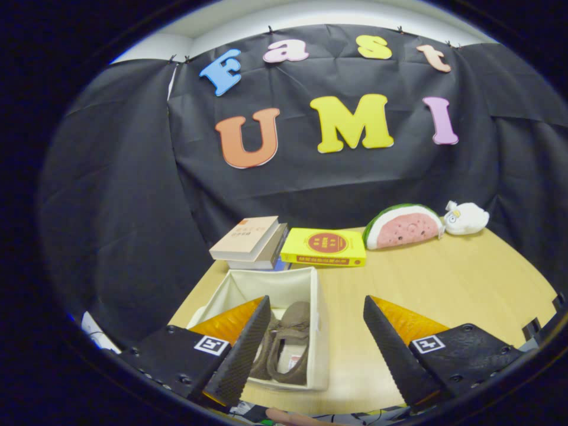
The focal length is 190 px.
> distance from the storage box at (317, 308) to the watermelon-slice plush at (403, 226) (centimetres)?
46.2
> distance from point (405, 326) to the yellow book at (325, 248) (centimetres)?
51.5
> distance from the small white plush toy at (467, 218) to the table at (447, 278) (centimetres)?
31.1
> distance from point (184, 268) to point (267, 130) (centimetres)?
93.3
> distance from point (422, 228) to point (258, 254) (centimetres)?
55.9
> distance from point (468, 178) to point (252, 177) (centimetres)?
116.9
